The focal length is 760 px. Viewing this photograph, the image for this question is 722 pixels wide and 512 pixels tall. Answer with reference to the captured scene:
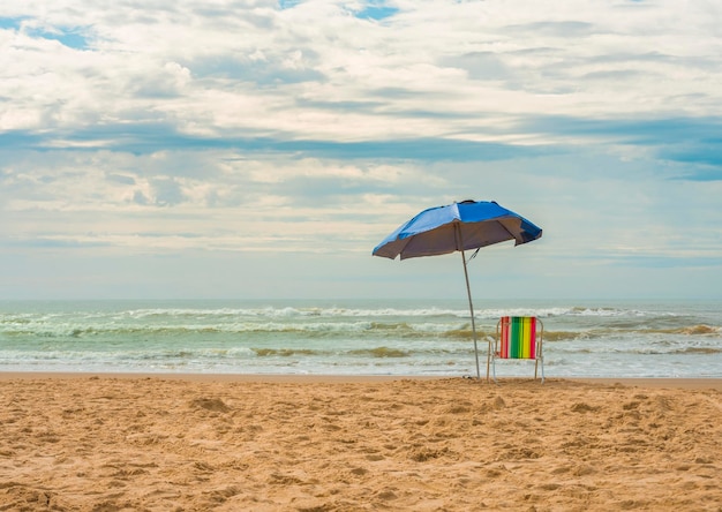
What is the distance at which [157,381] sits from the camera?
9.85 m

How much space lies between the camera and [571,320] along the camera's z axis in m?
31.9

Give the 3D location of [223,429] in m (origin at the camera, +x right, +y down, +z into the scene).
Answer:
(-1.11, 1.40, 6.11)

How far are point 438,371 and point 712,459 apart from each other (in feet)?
25.2

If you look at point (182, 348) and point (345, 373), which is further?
point (182, 348)

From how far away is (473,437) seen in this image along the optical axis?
5.72 meters

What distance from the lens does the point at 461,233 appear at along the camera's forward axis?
9.62m

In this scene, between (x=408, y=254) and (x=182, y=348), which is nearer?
(x=408, y=254)

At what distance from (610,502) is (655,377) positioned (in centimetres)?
819

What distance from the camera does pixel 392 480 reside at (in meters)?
4.48

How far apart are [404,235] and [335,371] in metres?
4.84

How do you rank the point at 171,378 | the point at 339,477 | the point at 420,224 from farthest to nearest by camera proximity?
the point at 171,378 > the point at 420,224 > the point at 339,477

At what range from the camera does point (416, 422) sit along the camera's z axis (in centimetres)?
638

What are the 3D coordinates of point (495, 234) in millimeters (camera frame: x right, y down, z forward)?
(1690, -268, 9539)

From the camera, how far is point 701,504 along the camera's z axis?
382cm

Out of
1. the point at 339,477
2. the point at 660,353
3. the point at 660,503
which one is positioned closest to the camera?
the point at 660,503

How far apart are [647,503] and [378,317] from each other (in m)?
31.2

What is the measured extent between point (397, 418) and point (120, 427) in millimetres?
2339

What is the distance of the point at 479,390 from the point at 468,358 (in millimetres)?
6895

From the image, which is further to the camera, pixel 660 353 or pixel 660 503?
pixel 660 353

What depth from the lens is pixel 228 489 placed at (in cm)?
426

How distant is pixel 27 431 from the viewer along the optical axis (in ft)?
19.7

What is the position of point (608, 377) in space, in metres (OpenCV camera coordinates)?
(3.74, 1.84, 11.47)
